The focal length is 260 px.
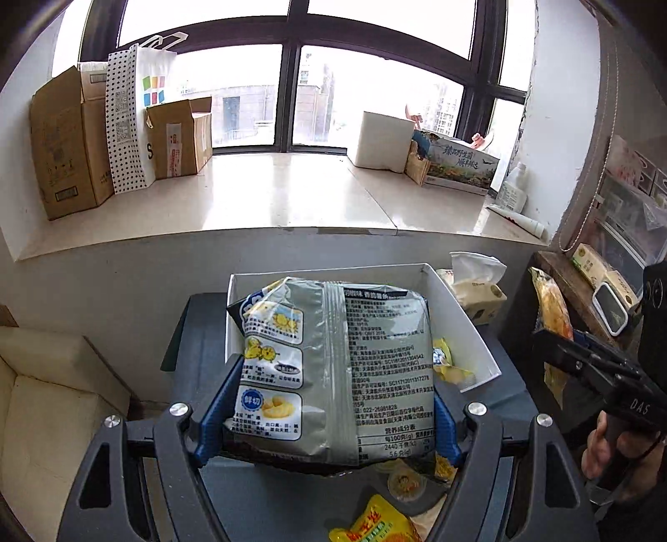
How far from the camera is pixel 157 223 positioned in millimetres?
368

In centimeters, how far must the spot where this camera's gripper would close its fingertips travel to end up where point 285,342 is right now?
4.5

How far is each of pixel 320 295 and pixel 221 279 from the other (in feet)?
1.215

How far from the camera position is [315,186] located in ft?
1.767

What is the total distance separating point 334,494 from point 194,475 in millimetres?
262

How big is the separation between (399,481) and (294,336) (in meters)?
0.252

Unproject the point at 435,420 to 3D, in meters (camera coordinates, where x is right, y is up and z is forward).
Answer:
(0.039, -0.048, 0.079)

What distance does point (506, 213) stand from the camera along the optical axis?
61.4 cm

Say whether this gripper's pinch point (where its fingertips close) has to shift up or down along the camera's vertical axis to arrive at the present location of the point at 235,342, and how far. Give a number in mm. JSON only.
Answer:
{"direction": "down", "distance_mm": 25}

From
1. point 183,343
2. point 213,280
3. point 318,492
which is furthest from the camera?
point 213,280

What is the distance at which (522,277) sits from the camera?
60.5 cm

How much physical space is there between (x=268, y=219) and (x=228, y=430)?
37.0cm

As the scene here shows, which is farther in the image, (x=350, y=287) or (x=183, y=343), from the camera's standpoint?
(x=183, y=343)

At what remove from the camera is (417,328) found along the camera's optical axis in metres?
0.103

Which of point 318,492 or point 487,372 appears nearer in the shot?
point 318,492

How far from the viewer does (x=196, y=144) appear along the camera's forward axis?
0.527 metres

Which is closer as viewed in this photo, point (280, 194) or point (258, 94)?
point (280, 194)

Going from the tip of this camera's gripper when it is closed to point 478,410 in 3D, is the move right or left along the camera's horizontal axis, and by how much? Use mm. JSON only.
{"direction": "right", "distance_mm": 52}

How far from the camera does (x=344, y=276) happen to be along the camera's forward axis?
0.349m

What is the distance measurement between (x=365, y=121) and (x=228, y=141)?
18.57 inches

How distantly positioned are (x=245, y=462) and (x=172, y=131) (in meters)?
0.704

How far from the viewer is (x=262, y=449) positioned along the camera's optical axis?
2.71 inches

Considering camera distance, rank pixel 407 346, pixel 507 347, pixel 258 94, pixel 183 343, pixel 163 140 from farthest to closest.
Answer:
pixel 507 347
pixel 258 94
pixel 163 140
pixel 183 343
pixel 407 346

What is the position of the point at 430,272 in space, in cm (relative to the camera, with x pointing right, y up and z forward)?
(15.5, 2.5, 36.8)

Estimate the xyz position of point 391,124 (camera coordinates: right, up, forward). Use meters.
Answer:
(0.179, 0.473, 0.614)

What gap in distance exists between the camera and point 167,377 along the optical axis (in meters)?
0.606

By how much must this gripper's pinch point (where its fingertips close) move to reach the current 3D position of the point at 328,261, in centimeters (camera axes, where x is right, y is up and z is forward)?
(-0.1, 8.3, 31.4)
